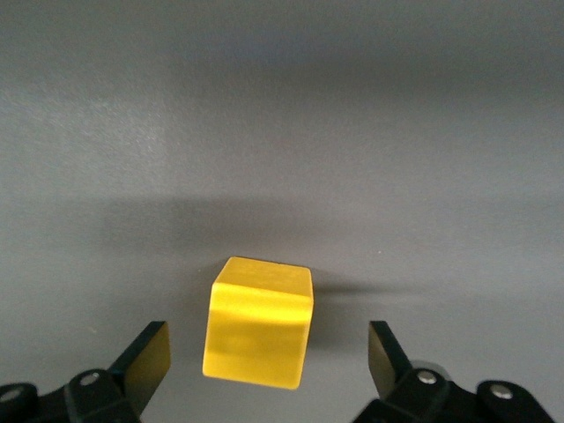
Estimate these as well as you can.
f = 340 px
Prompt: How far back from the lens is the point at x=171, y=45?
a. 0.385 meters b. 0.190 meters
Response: b

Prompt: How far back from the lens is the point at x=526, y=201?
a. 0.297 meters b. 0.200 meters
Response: b

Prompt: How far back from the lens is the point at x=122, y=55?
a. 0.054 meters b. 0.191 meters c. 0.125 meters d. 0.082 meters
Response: b

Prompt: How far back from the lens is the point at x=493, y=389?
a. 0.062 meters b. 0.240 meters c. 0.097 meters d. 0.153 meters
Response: c

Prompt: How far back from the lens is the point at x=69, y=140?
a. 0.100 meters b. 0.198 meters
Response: b

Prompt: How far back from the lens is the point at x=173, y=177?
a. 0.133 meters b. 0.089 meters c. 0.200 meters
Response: c

